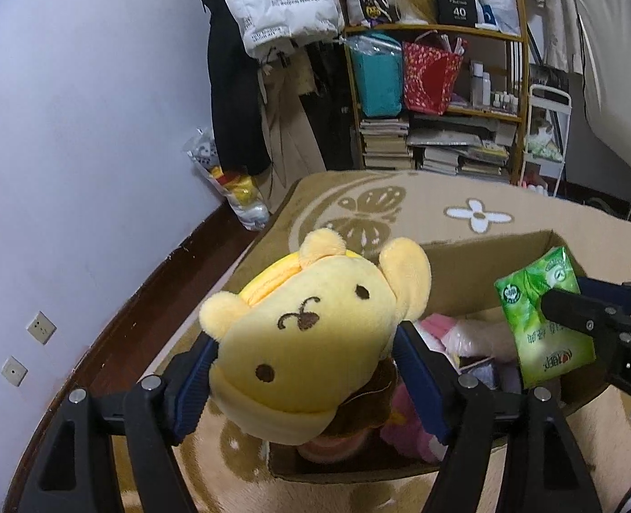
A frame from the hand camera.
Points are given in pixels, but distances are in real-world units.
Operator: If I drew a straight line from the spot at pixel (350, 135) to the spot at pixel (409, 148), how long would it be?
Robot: 25.1 cm
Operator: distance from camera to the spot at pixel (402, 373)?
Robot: 9.6 cm
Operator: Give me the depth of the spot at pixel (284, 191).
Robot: 114.5 cm
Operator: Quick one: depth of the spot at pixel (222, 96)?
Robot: 82.3 cm
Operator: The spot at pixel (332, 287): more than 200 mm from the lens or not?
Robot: No
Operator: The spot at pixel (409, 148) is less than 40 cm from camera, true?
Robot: No
